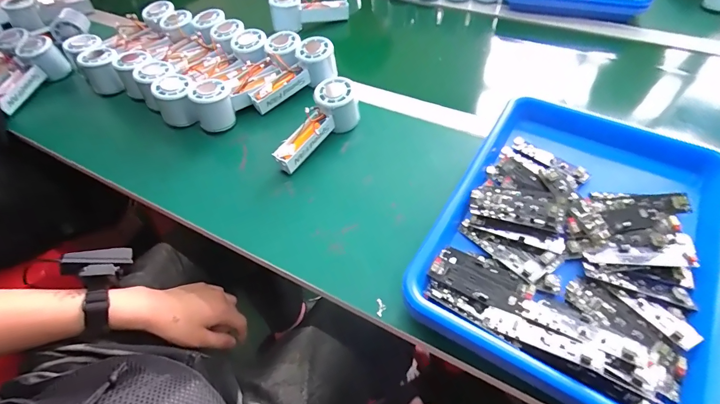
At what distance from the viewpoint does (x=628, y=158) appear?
1.515ft

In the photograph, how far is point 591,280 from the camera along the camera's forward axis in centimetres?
35.2

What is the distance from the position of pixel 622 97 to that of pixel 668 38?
2.005ft

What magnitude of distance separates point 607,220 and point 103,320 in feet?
1.83

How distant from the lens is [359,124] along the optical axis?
21.13 inches

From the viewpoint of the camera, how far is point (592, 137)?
47.7cm

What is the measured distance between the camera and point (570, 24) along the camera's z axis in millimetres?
709

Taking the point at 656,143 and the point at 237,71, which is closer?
the point at 656,143

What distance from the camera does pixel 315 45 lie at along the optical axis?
57.3cm

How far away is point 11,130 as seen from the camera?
1.978 ft

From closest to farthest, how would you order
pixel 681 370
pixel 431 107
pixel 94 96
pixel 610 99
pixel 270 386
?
pixel 681 370
pixel 270 386
pixel 431 107
pixel 94 96
pixel 610 99

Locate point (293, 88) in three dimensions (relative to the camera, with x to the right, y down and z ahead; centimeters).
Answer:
(-10.5, -17.8, 57.8)

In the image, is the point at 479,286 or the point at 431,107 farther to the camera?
the point at 431,107

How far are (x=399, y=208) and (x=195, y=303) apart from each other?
0.29 metres

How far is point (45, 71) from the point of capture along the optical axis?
26.32 inches

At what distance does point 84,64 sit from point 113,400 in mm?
547

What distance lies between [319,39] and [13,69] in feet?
1.77

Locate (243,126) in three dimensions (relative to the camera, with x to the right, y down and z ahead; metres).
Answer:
(-0.177, -0.115, 0.558)

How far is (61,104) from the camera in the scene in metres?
0.65

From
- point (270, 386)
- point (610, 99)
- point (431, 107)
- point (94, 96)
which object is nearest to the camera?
point (270, 386)

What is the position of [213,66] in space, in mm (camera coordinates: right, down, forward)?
(-233, -217, 587)

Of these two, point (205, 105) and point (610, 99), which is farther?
point (610, 99)

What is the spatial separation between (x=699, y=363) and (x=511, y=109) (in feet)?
1.04
